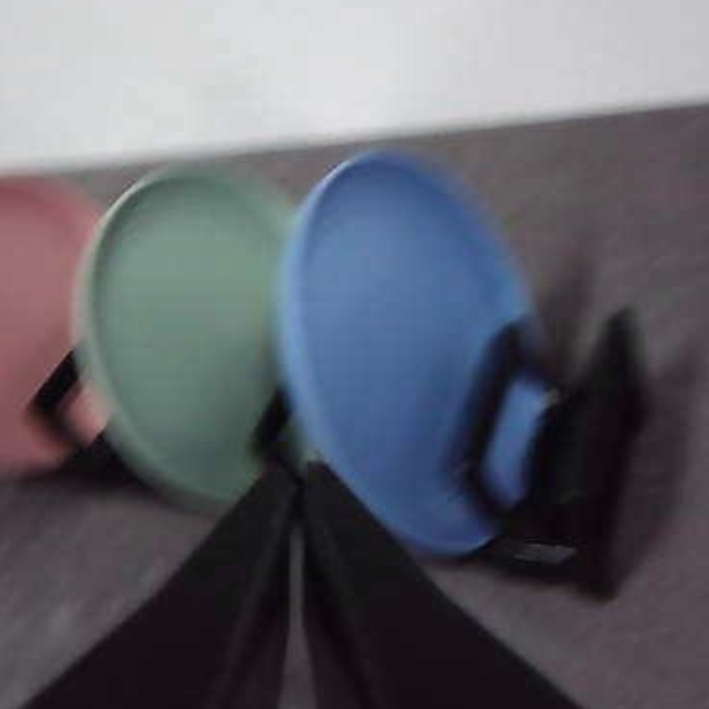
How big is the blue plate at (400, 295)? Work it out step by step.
Actual size ≈ 19.2 cm
Edge pixels: (378, 151), (441, 553)
Size in the image = √((441 - 378)² + (553 - 151)²) = 407 px
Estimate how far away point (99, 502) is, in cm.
57.5
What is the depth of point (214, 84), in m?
0.878
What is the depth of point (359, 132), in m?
0.846
